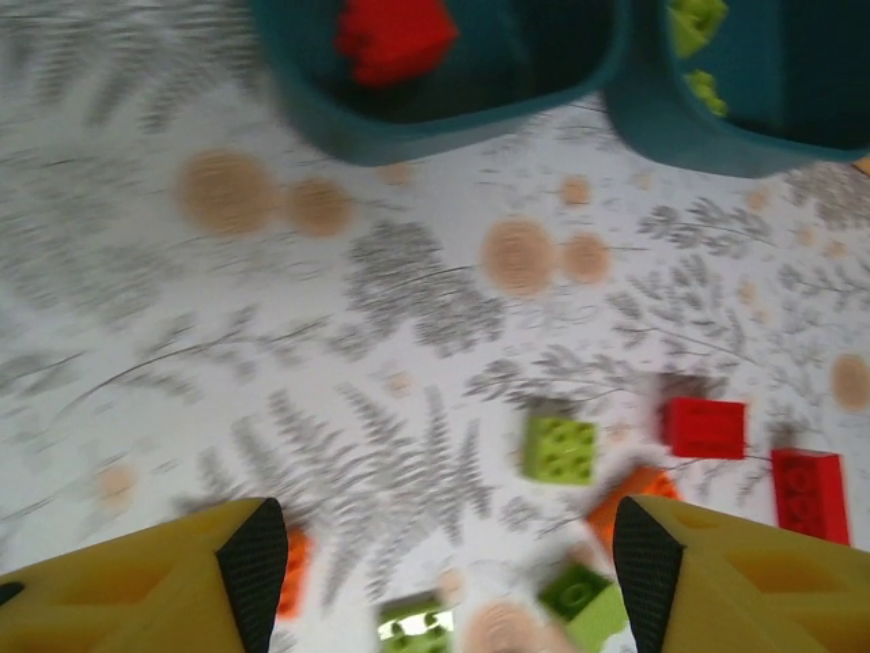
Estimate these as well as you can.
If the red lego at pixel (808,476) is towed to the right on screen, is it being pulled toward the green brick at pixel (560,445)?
No.
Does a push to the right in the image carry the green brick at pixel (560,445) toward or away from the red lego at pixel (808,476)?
Toward.
